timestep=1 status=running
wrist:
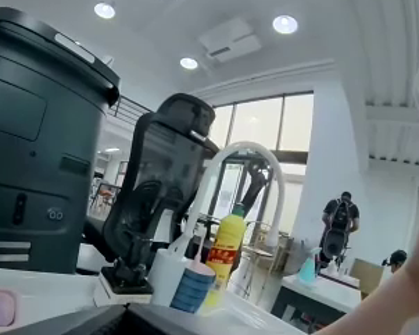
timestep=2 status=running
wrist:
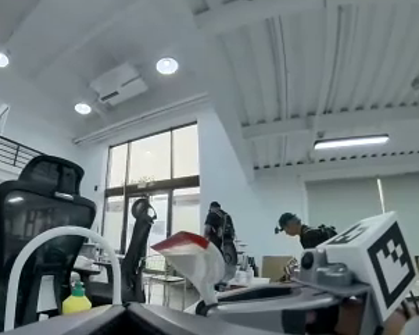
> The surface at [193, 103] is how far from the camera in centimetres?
532.4
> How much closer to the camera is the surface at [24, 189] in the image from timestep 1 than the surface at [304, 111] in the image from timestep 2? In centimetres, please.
269.5
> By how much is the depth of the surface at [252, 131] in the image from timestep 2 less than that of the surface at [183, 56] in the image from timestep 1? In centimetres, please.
254.2
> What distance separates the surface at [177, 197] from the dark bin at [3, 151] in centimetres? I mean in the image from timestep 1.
73.7
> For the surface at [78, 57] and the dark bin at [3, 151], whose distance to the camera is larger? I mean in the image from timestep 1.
surface at [78, 57]
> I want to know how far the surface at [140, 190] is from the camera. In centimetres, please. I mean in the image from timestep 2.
550.7
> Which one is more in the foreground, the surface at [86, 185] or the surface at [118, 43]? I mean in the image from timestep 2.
surface at [118, 43]
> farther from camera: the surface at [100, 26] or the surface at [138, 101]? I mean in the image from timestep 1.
surface at [138, 101]
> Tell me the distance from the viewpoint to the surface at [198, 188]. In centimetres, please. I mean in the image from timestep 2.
501.2
